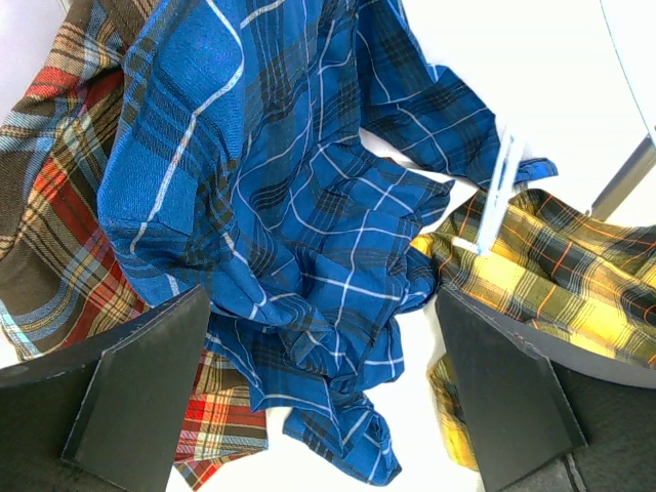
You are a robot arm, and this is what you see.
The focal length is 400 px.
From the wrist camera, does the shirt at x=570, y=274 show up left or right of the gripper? The shirt at x=570, y=274? right.
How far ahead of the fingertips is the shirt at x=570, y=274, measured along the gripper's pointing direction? Approx. 0.209 m.
